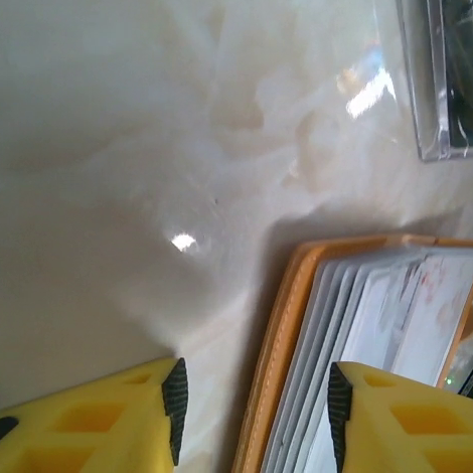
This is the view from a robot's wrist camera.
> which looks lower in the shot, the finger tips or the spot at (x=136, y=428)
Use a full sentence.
The spot at (x=136, y=428) is lower in the shot.
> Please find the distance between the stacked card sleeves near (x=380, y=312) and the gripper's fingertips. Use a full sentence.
Distance from the claw tips to the stacked card sleeves near (x=380, y=312) is estimated at 2.2 inches.
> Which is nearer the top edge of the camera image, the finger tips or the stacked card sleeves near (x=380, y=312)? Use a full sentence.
The stacked card sleeves near (x=380, y=312) is closer to the top edge than the finger tips.
